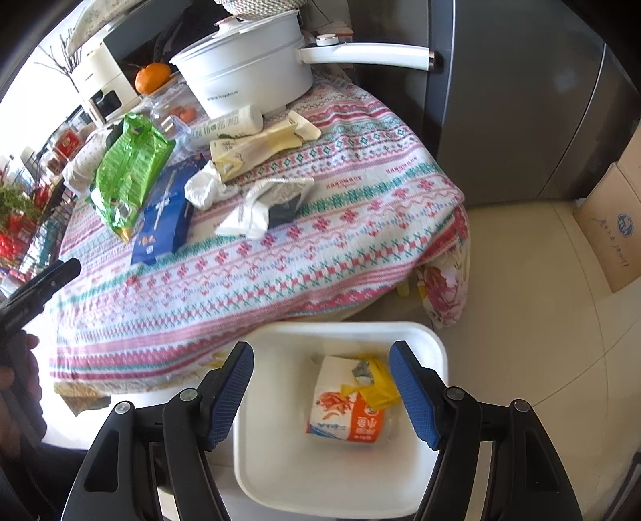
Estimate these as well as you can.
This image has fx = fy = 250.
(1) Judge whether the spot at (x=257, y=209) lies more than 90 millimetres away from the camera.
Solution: yes
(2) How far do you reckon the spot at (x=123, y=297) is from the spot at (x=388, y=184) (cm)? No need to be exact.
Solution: 37 centimetres
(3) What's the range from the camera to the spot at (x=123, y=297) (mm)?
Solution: 263 millimetres
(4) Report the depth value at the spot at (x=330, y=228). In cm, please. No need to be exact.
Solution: 24 centimetres
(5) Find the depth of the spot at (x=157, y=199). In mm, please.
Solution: 286 millimetres
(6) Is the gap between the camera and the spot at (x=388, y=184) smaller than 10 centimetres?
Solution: no
